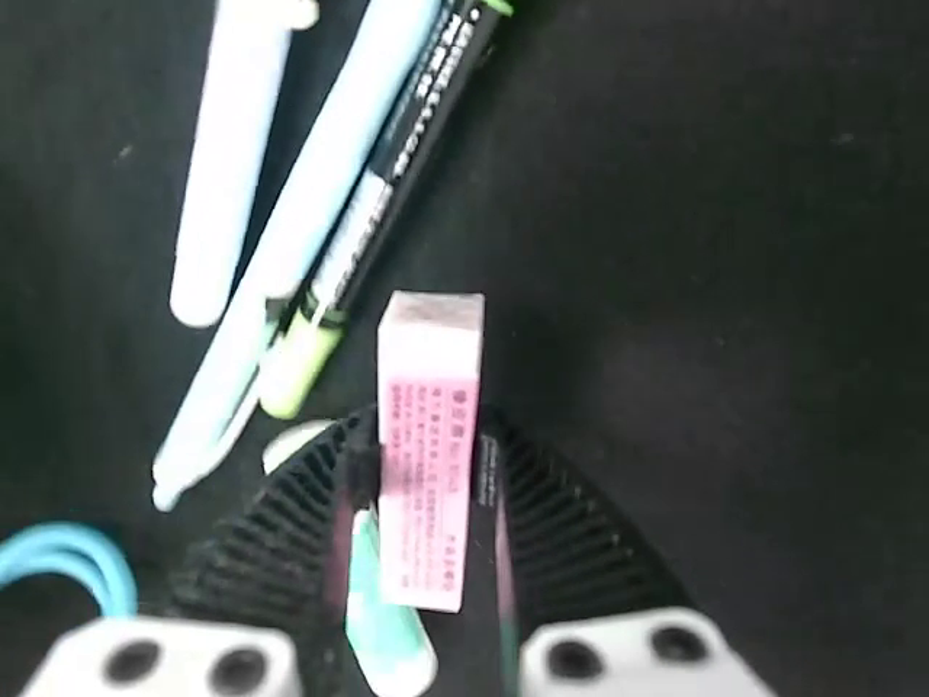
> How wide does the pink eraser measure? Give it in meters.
about 0.017 m
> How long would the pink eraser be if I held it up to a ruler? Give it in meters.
about 0.067 m
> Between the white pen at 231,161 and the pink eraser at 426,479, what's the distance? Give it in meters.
about 0.073 m
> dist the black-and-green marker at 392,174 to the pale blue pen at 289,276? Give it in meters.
about 0.031 m
